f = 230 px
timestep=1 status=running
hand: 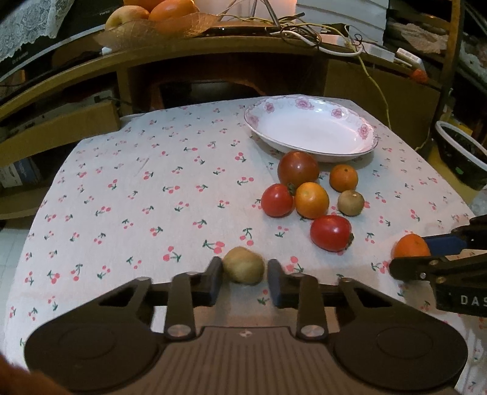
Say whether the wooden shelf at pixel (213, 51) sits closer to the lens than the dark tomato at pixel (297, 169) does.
No

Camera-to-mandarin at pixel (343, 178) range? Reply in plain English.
It's about 217 mm away.

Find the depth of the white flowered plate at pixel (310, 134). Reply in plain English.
About 303 mm from the camera.

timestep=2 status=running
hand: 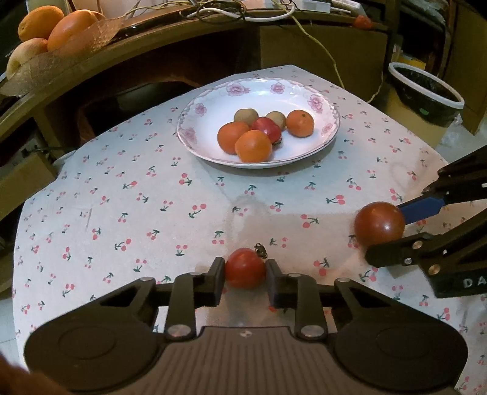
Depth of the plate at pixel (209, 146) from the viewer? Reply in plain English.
It's about 242 mm away.

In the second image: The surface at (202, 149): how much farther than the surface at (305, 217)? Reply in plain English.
I'd say 35 mm.

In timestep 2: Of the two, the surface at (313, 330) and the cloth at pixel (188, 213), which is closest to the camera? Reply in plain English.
It's the surface at (313, 330).

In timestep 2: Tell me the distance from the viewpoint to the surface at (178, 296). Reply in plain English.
Approximately 82 mm.

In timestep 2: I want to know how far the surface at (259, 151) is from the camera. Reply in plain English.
I'd estimate 199 mm.

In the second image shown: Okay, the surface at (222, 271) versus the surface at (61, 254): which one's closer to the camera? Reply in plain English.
The surface at (222, 271) is in front.

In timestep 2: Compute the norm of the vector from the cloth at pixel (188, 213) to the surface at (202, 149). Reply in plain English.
About 70 mm, straight-line.

